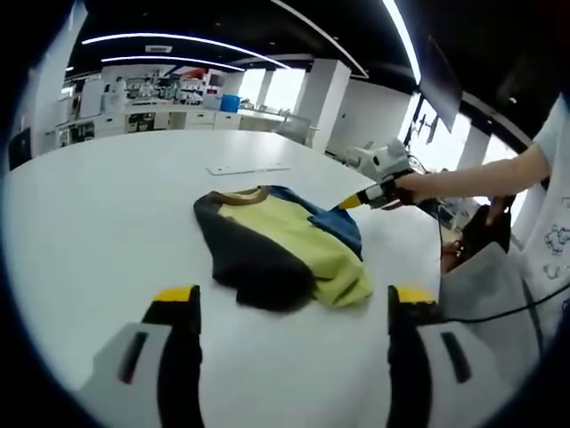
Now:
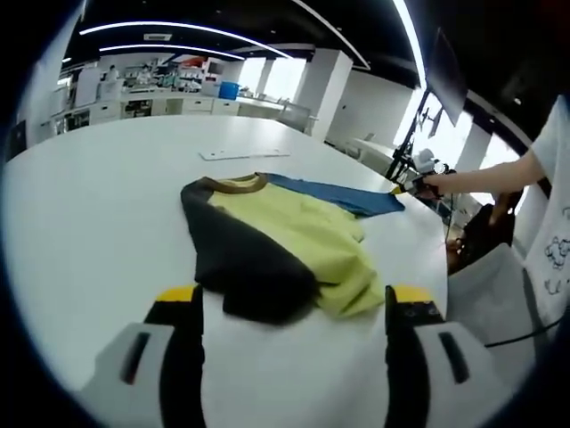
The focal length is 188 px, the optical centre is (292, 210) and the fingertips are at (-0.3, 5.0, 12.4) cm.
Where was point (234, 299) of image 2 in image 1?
[245, 292]
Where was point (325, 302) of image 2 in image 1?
[320, 294]
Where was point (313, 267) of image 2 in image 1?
[311, 265]
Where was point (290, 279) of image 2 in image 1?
[292, 275]
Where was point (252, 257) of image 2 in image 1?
[259, 257]
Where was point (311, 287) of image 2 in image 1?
[308, 282]
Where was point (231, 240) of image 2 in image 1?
[240, 244]
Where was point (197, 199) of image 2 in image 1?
[208, 211]
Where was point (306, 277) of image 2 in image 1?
[305, 273]
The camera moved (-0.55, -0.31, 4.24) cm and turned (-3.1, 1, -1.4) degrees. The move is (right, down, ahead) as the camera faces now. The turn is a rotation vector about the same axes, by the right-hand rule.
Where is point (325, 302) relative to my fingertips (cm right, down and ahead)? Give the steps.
Match in image 1: (320, 294)
Lens distortion: small
Without the rotation = (320, 294) rotated by (3.1, -1, 1.4) degrees = (314, 282)
Parallax in y = 282 - 302 = -20 px
Pixels from centre = 282 - 210 = 72 px
Depth = (focal length * move down - pixels from centre * move ahead) / parallax = (188 * (-0.31) - 72 * 4.24) / (-20) = (-58.28 - 305.28) / (-20) = -363.56 / (-20) = 18.2 cm
Right of the camera ≈ 3.5 cm
Down from the camera ≈ 9.9 cm
From the fingertips = (right, down, depth) - fingertips = (3.5, 9.9, 18.2) - (-0.3, 5.0, 12.4) = (3.8, 4.9, 5.8) cm
If I closed now, would that point be between the fingertips? no
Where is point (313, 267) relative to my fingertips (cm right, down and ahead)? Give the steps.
Match in image 1: (311, 265)
Lens distortion: small
Without the rotation = (311, 265) rotated by (3.1, -1, 1.4) degrees = (306, 254)
Parallax in y = 254 - 267 = -13 px
Pixels from centre = 254 - 210 = 44 px
Depth = (focal length * move down - pixels from centre * move ahead) / parallax = (188 * (-0.31) - 44 * 4.24) / (-13) = (-58.28 - 186.56) / (-13) = -244.84 / (-13) = 18.8 cm
Right of the camera ≈ 2.2 cm
Down from the camera ≈ 6.0 cm
From the fingertips = (right, down, depth) - fingertips = (2.2, 6.0, 18.8) - (-0.3, 5.0, 12.4) = (2.5, 1.0, 6.4) cm
If I closed now, would that point be between the fingertips? no
